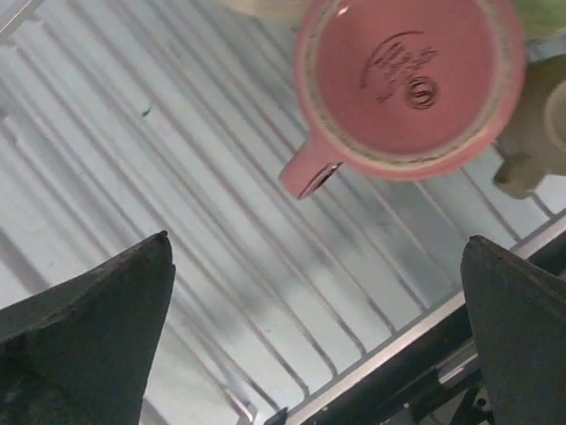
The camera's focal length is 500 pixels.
gripper lateral delta to the pink cup at x=409, y=52: 1.3 in right
the pink cup at x=409, y=52 along-axis offset from the gripper tips: 3.0 in
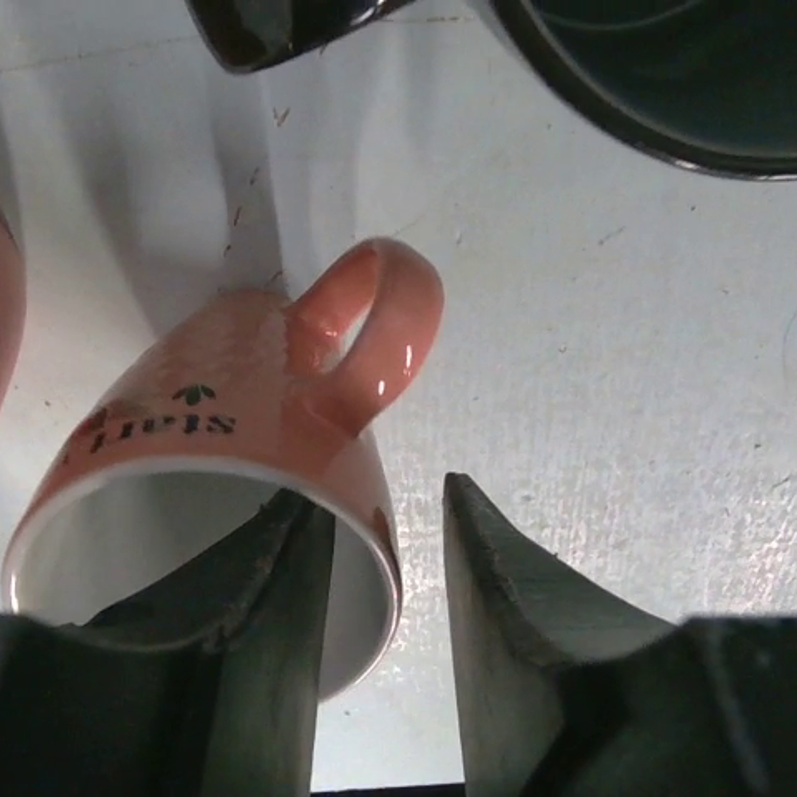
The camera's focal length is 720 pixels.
gripper lateral delta to the peach mug at x=233, y=419: 0.9 in left
the dark cup at x=766, y=90 along-axis offset from the gripper tips: 0.5 in
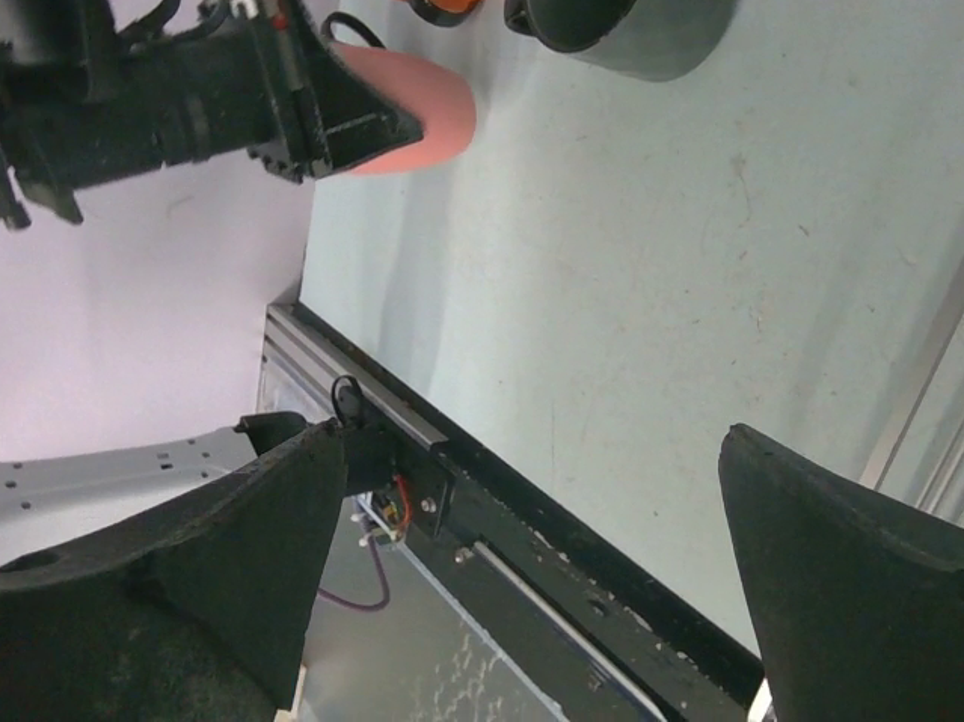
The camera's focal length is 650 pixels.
gripper lateral delta to the dark cup at x=646, y=36: 2.3 in right
the dark cup at x=646, y=36 along-axis offset from the gripper tips: 10.3 in
